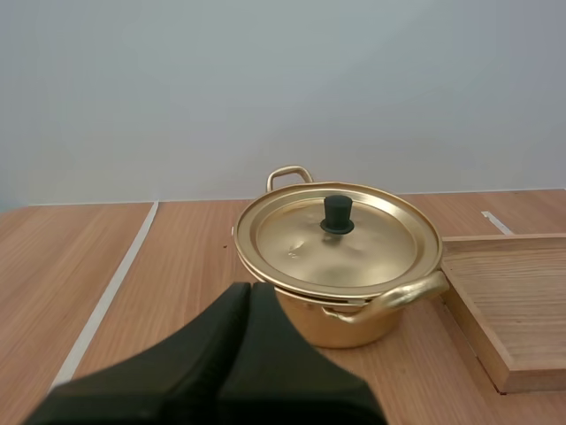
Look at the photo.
- is the white strip seen at <107, 301> more distant from the lens than the gold pot seen at <348, 329>
Return a boolean.
- true
- camera to the spot at <320, 116> distance pls
- It's about 45.0 cm away.
- Estimate the true distance between the gold pot seen at <348, 329> and the white strip seen at <107, 301>.
- About 22.7 cm, straight-line.
- What is the distance between the camera and the spot at <104, 301>?
- 32.4 cm from the camera.
- What's the distance between the spot at <470, 158> and the spot at <432, 65>?
- I'd say 15.1 cm.
- Check whether the distance from the camera to the spot at <176, 60> exceeds 20 cm. Return a boolean.
- true
